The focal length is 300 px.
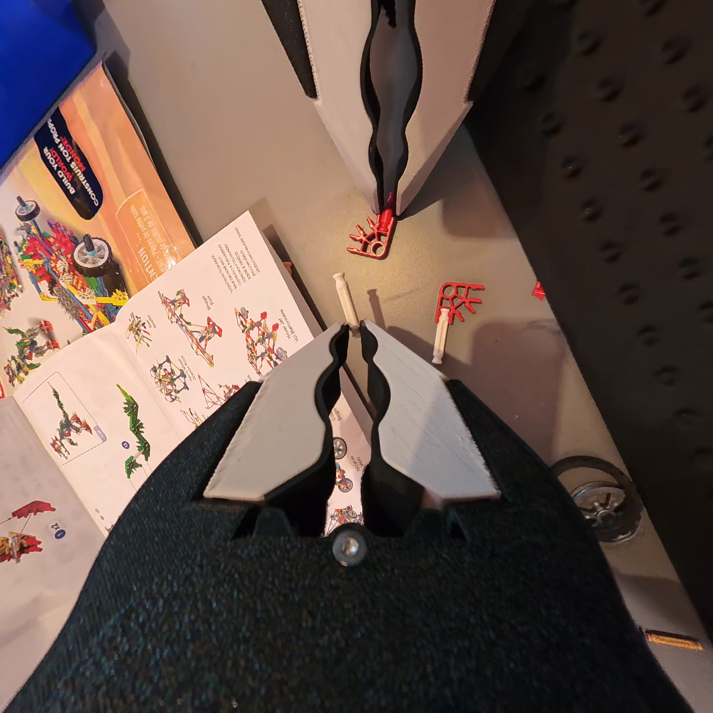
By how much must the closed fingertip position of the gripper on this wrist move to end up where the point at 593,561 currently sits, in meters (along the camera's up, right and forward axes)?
(-0.052, 0.042, -0.099)

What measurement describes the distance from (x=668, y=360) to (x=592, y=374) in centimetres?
2.9

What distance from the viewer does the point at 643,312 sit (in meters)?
0.140

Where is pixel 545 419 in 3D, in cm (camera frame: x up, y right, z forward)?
(-3.7, 11.1, 17.6)

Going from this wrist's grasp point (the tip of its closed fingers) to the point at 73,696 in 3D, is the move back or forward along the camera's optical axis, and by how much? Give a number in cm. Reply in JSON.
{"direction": "back", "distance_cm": 11.4}

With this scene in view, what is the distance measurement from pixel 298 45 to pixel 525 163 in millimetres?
110

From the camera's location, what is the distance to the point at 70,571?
0.835 feet

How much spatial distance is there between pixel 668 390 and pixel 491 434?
13.2 cm

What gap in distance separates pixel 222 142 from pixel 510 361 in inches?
8.96

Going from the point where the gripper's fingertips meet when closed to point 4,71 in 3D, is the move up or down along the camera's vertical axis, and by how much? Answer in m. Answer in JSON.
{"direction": "up", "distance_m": 0.164}

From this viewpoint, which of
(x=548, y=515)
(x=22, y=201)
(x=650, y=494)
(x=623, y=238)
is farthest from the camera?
(x=22, y=201)

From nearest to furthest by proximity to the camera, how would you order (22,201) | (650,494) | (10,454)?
(650,494) < (22,201) < (10,454)

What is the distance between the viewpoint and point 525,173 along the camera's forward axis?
0.145m

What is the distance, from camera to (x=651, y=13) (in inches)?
4.83

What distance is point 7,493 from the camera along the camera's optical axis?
238 millimetres

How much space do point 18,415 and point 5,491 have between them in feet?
0.204

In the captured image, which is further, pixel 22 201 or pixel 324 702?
pixel 22 201

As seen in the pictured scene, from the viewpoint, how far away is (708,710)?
179 mm

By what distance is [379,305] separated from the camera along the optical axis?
0.616ft

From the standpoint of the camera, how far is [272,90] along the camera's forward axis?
0.181m

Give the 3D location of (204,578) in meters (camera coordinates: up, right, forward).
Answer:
(-0.035, -0.024, 0.047)

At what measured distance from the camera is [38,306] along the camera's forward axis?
0.808 ft

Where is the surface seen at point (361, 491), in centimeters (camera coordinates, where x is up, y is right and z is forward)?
(-8.2, 0.3, 18.3)

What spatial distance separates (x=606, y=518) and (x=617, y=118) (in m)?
0.202

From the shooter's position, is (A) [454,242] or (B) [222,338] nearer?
(A) [454,242]

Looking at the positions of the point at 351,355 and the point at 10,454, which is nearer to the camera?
the point at 351,355

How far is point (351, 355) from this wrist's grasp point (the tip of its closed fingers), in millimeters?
49
